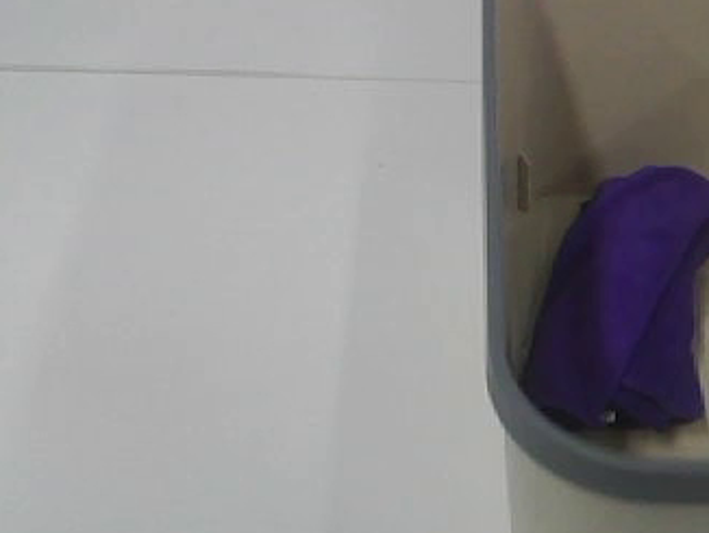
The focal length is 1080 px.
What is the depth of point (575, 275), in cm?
56.8
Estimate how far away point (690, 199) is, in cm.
58.2
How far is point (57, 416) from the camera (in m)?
0.542
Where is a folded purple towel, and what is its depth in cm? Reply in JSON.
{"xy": [633, 296], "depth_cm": 54.0}
